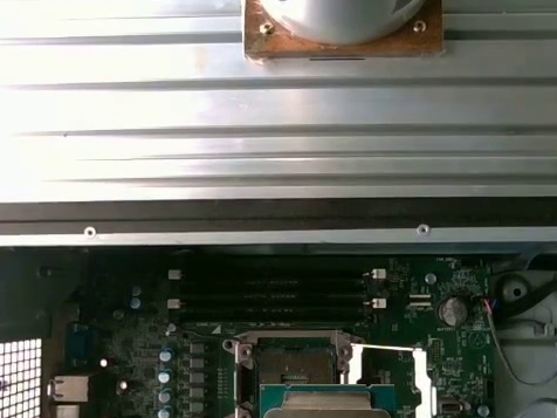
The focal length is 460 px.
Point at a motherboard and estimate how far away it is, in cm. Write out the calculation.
Pixel: (179, 335)
Edges: (86, 374), (492, 365)
Size in pixels = √((492 - 86)² + (374 - 365)²) = 406 px
Real size ≈ 28.6 cm
Distance from the camera = focal length × real size / size in pixels = 460 × 28.6 / 406 = 32.4 cm
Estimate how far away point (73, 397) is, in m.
0.306
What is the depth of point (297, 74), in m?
0.372
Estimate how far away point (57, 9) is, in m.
0.382
